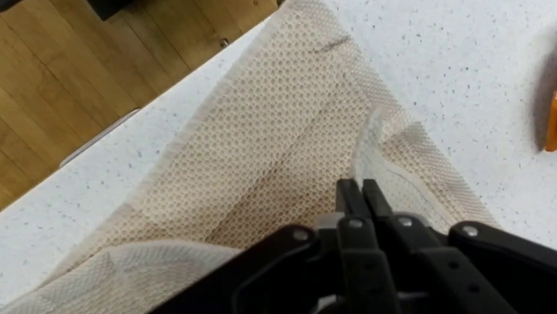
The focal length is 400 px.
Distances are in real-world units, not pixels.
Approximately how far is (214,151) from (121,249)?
9.7 cm

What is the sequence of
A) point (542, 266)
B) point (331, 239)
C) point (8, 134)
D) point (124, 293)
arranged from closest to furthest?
point (542, 266), point (331, 239), point (124, 293), point (8, 134)

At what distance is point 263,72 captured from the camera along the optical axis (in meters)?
0.280

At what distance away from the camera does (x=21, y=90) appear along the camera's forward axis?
1026 mm

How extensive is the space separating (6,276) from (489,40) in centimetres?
40.2

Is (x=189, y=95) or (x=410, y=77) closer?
(x=189, y=95)

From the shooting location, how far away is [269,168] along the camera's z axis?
11.80 inches

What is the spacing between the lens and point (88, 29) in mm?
1020

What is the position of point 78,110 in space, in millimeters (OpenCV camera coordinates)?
(-531, -122, 1063)

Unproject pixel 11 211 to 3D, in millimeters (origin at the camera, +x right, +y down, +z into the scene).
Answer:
(-182, 37, 273)

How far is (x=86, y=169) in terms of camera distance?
275 millimetres

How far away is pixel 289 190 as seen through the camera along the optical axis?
12.06 inches

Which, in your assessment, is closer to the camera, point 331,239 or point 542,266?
point 542,266

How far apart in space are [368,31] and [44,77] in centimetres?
100.0

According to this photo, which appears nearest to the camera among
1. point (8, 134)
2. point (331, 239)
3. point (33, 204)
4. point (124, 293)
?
point (331, 239)

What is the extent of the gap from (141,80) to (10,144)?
0.378 meters

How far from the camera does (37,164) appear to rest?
1.075m

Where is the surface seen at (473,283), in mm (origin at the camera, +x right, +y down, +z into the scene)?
(44, 28, 87)

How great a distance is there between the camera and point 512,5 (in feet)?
1.010

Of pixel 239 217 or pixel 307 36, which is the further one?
pixel 239 217

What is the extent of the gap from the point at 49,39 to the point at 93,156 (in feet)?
2.984

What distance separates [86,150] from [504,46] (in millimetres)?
326

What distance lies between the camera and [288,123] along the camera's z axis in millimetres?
294
